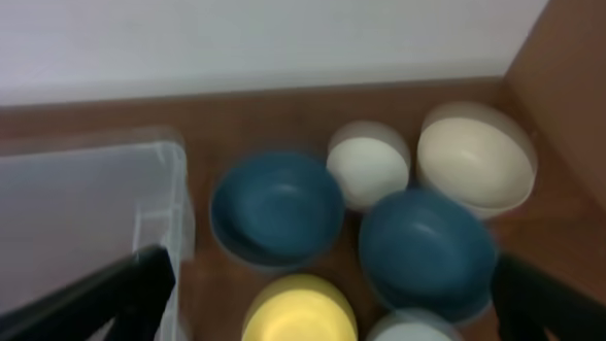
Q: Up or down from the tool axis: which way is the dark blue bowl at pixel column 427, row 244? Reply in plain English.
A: Shift down.
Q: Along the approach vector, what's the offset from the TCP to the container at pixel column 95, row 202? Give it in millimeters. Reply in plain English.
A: I'd say 286 millimetres.
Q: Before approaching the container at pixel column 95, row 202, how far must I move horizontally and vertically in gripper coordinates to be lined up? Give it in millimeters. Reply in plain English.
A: Move 298 millimetres left and 161 millimetres down.
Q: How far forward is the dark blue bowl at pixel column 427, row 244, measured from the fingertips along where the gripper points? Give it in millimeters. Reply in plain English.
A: Roughly 291 millimetres.
